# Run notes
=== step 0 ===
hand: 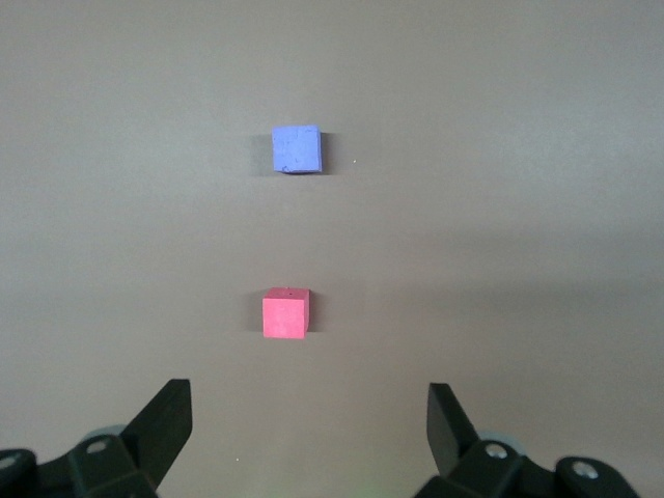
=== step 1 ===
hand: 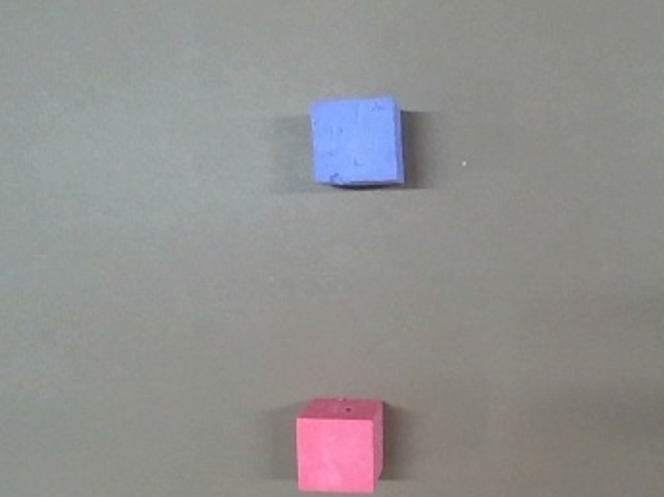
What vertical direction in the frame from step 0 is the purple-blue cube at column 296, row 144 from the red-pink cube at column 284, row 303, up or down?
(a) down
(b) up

b

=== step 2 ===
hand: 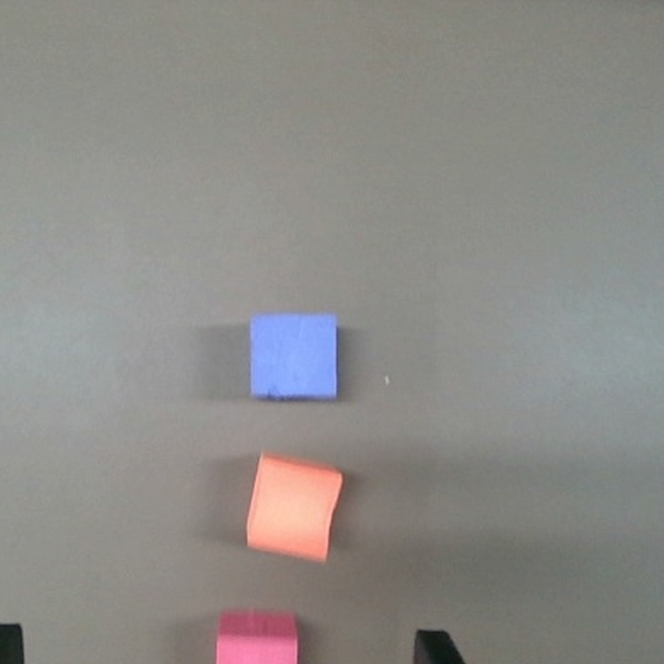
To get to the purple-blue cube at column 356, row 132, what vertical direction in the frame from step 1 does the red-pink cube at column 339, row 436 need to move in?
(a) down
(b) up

b

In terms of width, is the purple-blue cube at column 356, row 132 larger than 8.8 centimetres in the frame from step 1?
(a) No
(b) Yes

a

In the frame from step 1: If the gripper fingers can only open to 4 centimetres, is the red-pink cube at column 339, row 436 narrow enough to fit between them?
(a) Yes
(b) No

b

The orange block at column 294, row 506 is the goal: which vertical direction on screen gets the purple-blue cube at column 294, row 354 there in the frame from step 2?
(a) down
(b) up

a

